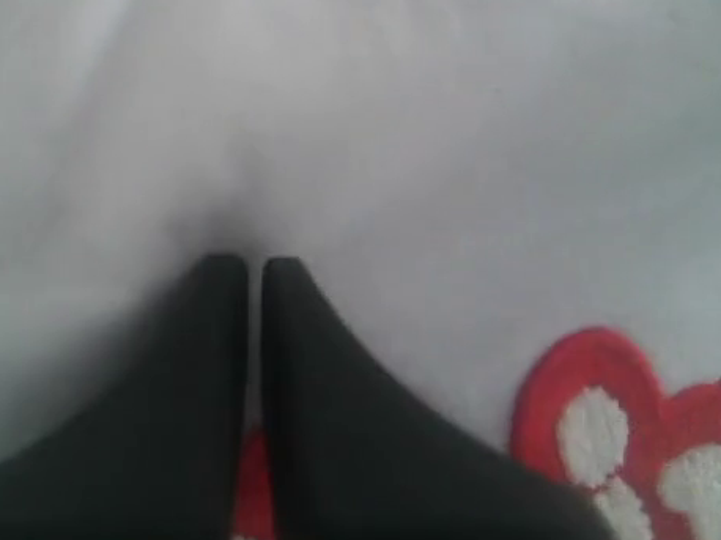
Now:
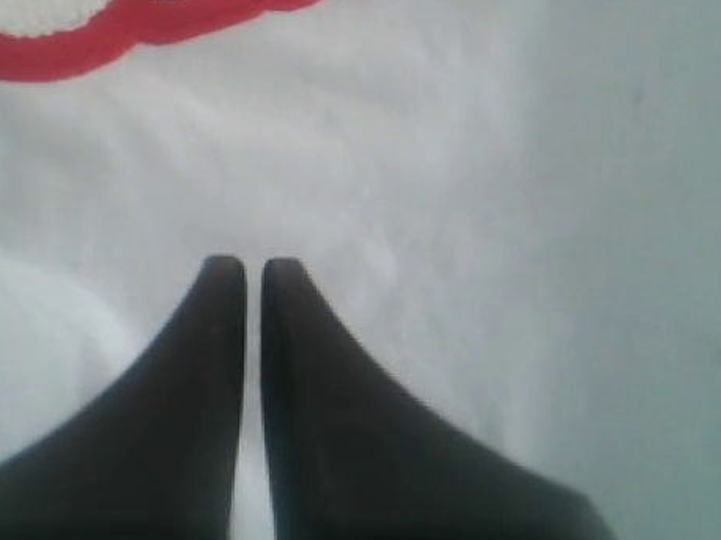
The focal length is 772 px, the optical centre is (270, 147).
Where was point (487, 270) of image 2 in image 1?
out of view
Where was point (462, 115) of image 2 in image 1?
out of view
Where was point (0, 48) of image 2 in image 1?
out of view
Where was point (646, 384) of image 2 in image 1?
out of view
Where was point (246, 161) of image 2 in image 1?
out of view
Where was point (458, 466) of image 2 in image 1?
on the gripper
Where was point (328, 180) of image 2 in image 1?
out of view
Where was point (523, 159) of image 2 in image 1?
out of view
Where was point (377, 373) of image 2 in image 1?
on the gripper
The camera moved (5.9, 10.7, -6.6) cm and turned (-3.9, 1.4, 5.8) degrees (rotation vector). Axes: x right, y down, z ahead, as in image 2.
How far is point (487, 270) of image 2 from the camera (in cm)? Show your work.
Same point in image 1: out of view, so can't triangulate
Estimated depth: about 20.9 cm
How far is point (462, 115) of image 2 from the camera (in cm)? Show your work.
Same point in image 1: out of view, so can't triangulate
Estimated depth: about 21.2 cm
